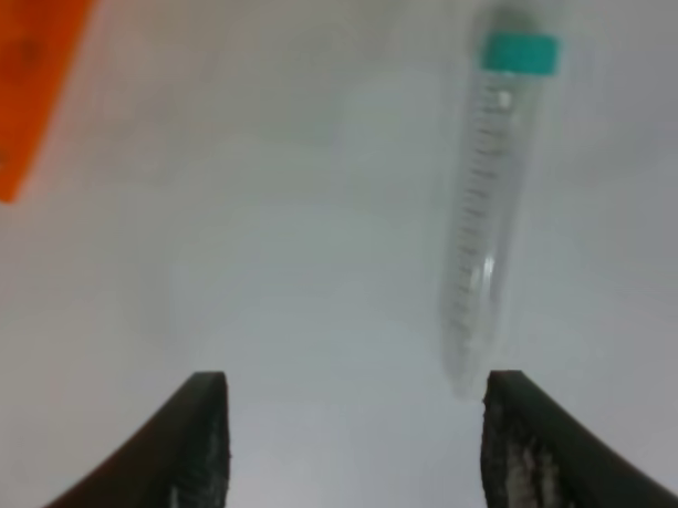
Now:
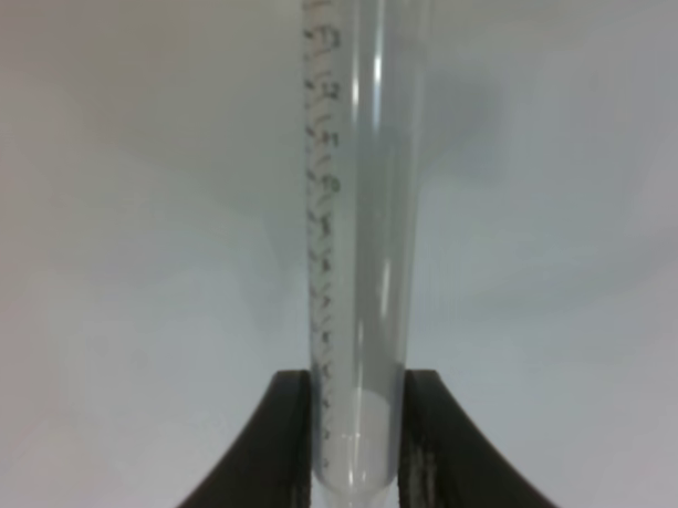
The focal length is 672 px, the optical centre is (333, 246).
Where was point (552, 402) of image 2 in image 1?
[643, 318]
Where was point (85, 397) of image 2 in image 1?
[281, 280]
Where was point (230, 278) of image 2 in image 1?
[401, 196]
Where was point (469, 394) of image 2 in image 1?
[576, 306]
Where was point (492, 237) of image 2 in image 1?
[610, 179]
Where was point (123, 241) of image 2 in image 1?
[326, 161]
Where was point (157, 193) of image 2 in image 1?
[357, 125]
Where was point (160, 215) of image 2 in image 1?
[356, 143]
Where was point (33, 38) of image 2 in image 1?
[285, 2]
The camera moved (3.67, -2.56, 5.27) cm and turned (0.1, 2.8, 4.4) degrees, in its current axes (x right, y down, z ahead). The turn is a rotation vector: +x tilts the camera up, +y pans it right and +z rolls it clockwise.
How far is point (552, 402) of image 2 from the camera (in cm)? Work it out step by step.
In image 1: (643, 318)
Lens distortion: small
With the camera's turn undone = (643, 318) rotated by (-0.1, -2.8, -4.4) degrees = (609, 295)
Parallax in y = 295 - 402 = -107 px
Pixels from centre = 295 - 246 = 49 px
Depth = (focal length · move down - pixels from centre · move ahead) / parallax = (672 · (-2.56) - 49 · 5.27) / (-107) = (-1720.32 - 258.23) / (-107) = -1978.55 / (-107) = 18.5 cm
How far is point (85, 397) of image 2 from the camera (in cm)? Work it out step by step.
In image 1: (281, 280)
Lens distortion: small
With the camera's turn undone = (281, 280) rotated by (-0.1, -2.8, -4.4) degrees = (251, 287)
Parallax in x = 251 - 85 = 166 px
Pixels from centre = 251 - 333 = -82 px
Depth = (focal length · move right - pixels from centre · move ahead) / parallax = (672 · 3.67 - (-82) · 5.27) / 166 = (2466.24 - (-432.14)) / 166 = 2898.38 / 166 = 17.5 cm
